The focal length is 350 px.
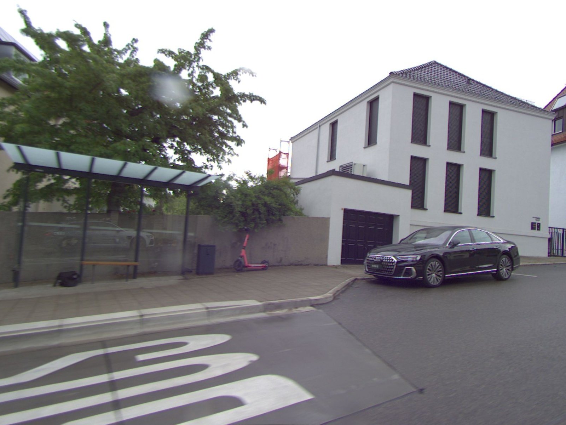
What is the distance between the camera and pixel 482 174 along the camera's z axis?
18036 mm

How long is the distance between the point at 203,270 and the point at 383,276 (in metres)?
4.98

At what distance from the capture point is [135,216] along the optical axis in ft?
30.2

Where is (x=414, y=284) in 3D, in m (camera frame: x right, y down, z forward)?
(3.18, 1.68, 8.52)

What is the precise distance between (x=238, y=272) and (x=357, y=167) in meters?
9.17

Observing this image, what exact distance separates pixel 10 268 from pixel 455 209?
17510 millimetres

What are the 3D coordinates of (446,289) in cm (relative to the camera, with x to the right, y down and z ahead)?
(373, 170, 802)

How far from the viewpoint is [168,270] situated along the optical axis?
953cm

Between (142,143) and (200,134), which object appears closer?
(142,143)

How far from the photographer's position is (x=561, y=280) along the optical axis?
9.56 metres

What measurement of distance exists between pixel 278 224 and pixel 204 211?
2.47 meters

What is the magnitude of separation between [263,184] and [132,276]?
4822 millimetres

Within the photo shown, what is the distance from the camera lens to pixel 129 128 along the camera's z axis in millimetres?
11241

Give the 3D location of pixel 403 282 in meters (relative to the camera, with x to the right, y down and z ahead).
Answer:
(3.10, 1.73, 9.00)

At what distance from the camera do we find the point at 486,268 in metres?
9.82

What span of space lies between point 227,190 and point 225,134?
307cm

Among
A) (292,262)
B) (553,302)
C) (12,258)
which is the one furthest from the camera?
(292,262)

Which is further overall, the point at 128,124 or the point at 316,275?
the point at 128,124

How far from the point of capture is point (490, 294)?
7234 millimetres

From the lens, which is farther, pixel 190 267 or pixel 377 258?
pixel 190 267

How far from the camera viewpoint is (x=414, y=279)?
943cm

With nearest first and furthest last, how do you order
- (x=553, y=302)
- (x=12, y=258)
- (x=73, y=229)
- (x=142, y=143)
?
(x=553, y=302)
(x=12, y=258)
(x=73, y=229)
(x=142, y=143)

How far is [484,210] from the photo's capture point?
58.5ft
